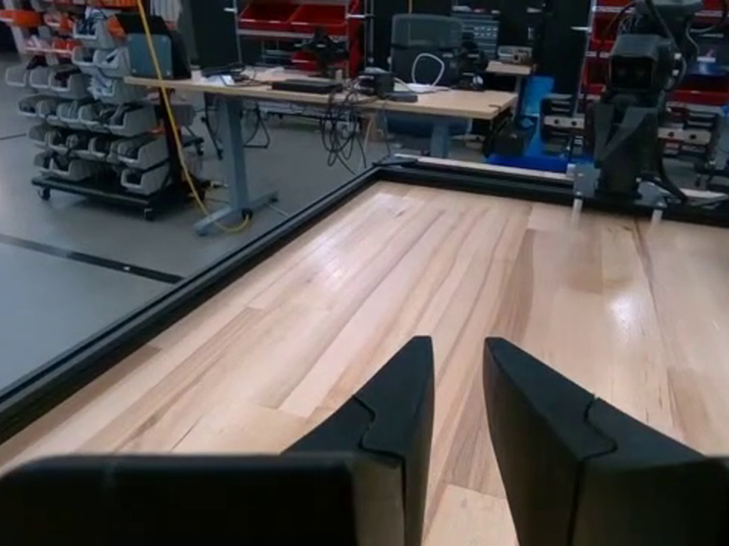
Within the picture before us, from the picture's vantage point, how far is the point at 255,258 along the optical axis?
0.55 m

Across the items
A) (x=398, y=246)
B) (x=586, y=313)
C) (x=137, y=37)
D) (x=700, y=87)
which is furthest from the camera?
(x=700, y=87)

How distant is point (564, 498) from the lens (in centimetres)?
5.9

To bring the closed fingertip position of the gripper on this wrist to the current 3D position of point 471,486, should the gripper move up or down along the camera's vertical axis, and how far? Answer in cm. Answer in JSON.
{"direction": "down", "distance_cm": 10.3}

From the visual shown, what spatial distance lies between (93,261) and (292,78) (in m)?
1.50

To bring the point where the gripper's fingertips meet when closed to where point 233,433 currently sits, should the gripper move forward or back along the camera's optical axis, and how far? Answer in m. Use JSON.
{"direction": "forward", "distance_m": 0.216}

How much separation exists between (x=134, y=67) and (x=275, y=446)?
10.302ft

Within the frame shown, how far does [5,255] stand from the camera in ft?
9.73

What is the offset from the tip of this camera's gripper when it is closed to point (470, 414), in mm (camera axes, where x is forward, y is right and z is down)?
(224, 51, 77)

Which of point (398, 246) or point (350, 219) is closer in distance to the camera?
point (398, 246)

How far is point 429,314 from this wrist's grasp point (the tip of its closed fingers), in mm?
346

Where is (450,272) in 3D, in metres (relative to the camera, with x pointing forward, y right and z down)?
(0.530, 0.094, -0.001)

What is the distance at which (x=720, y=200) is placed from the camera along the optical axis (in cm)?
65.6

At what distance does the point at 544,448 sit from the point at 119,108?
3.65 metres

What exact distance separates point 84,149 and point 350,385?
3777 mm

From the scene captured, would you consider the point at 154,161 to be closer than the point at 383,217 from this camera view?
No

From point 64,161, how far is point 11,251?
991 millimetres

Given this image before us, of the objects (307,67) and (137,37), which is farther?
(307,67)

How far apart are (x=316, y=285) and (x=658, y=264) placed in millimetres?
393

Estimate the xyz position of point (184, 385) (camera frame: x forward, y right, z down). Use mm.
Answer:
(369, -129, 82)

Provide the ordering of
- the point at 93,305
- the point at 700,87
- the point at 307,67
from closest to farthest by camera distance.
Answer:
the point at 93,305, the point at 307,67, the point at 700,87

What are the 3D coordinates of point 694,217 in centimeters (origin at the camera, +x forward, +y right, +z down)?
(66.3, 47.8, -8.1)

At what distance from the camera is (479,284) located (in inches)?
19.80

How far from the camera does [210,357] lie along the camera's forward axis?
15.81 inches

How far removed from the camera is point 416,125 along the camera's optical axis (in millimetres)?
2894

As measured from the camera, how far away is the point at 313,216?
0.66 metres

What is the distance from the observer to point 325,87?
241.4 cm
